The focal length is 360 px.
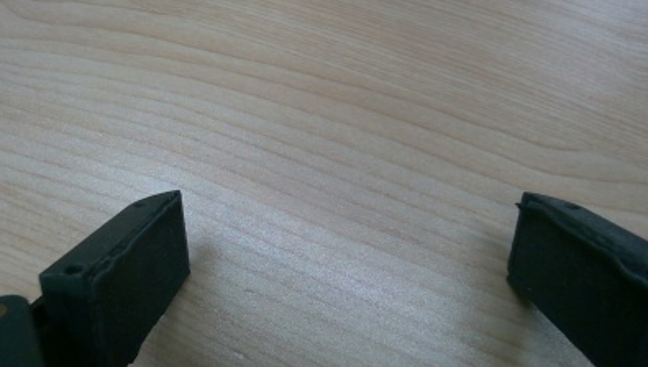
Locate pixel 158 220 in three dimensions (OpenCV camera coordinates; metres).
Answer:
(-0.035, 0.008, 0.073)

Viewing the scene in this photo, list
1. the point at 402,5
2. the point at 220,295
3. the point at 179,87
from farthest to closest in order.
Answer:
the point at 402,5, the point at 179,87, the point at 220,295

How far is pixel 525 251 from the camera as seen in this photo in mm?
84

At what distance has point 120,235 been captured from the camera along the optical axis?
6.5cm

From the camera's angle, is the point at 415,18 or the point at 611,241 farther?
the point at 415,18

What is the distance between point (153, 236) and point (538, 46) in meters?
0.154

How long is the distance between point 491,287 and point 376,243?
1.33 inches

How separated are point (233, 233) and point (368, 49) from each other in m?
0.087

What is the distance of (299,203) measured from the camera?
0.360 ft

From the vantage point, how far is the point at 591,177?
117 millimetres

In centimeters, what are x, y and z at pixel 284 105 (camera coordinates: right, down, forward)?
(-1.4, -2.8, 12.6)

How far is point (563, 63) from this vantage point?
0.139m

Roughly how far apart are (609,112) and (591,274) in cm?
9.1

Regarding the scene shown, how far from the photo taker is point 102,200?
10.8 cm

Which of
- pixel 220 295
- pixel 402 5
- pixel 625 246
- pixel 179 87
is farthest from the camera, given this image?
pixel 402 5

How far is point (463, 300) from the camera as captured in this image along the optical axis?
0.098 metres

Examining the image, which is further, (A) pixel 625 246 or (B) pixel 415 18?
(B) pixel 415 18

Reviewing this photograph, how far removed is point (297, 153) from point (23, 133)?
3.70 inches

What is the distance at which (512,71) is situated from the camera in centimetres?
13.6

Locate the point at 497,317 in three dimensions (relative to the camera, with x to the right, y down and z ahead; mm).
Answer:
(47, 36, 97)

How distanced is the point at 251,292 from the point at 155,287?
0.031 meters

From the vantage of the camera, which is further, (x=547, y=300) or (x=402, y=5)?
(x=402, y=5)

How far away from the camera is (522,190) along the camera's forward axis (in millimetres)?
114
